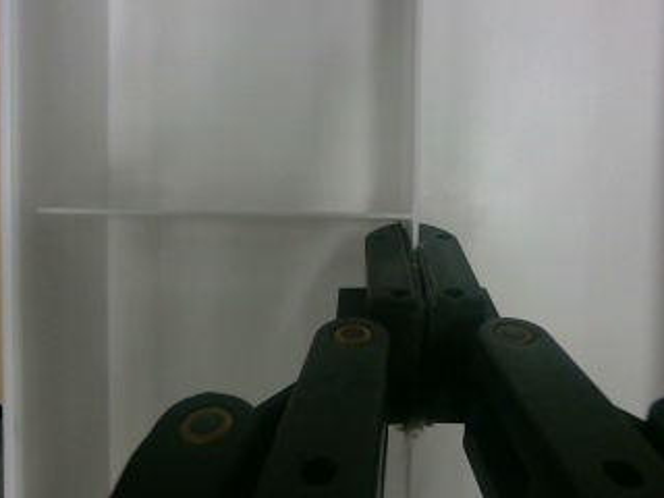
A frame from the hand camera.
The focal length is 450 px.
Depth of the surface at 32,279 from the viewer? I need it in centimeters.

Around 11.8 centimeters.

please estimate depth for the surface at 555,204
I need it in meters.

It's about 0.158 meters away.

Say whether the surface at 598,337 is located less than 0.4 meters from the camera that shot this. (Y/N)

Y

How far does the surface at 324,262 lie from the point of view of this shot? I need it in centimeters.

16.3 centimeters, roughly.

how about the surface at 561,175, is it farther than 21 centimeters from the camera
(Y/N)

N

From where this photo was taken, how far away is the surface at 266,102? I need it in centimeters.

That's 16.2 centimeters.

